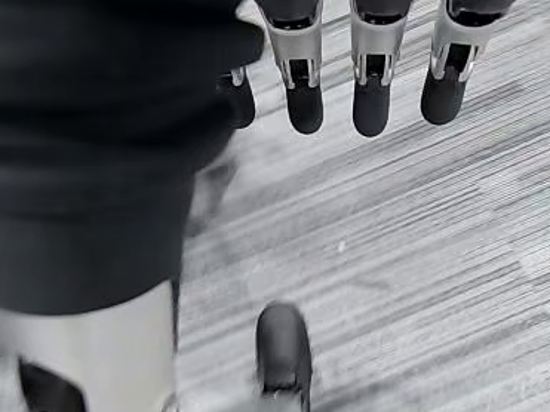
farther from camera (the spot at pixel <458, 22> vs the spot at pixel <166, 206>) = spot at pixel <458, 22>
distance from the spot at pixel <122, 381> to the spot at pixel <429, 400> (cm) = 54.1
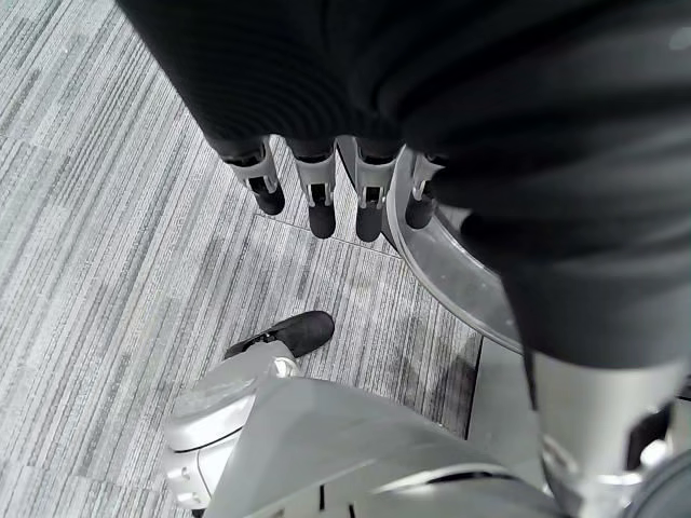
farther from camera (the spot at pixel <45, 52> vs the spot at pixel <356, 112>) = spot at pixel <45, 52>
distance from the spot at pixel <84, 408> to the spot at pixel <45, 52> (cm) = 59.5
